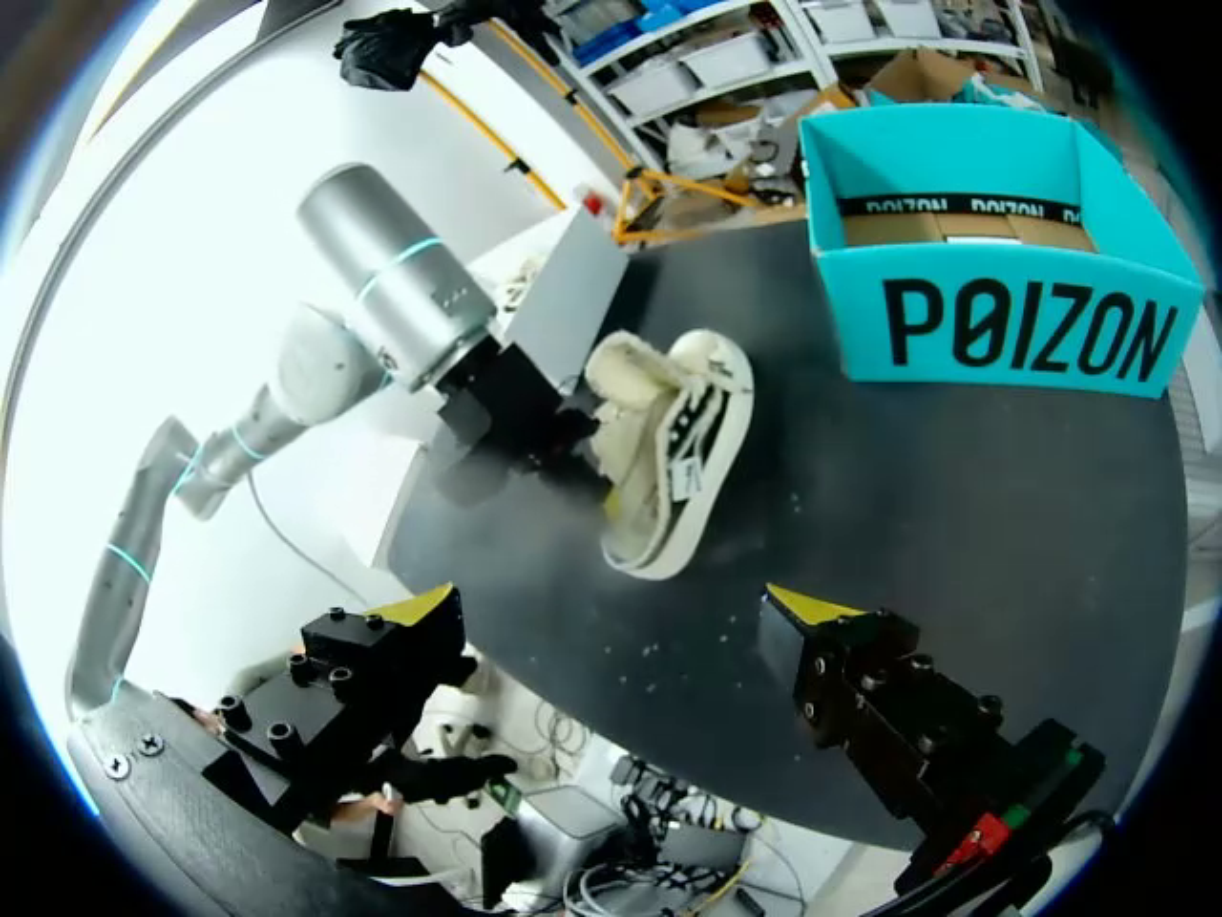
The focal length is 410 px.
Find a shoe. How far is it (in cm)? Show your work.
Pixel: (673, 415)
Edges: (668, 355), (681, 570)
Span in the image = sqrt((681 - 668)^2 + (570 - 355)^2) = 215 px
Actual span ≈ 18.9 cm
Distance from the camera = focal length * actual span / span in the image = 410 * 18.9 / 215 = 36.0 cm
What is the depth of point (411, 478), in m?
1.19
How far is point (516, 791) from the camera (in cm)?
108.1
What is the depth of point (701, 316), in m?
0.49
